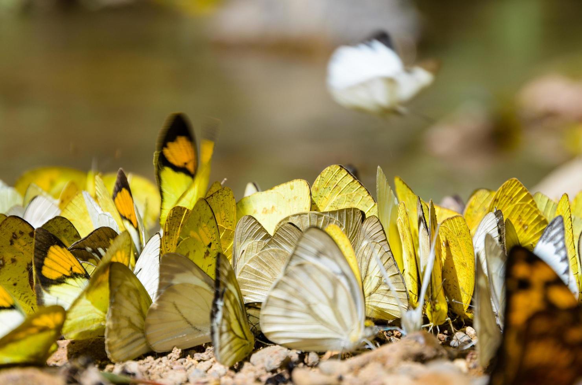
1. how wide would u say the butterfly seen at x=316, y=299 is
Approximately 2.4 centimetres.
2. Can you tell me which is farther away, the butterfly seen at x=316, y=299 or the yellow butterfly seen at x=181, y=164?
The yellow butterfly.
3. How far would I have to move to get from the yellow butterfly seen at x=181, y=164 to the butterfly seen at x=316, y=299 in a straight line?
Approximately 5.6 centimetres.
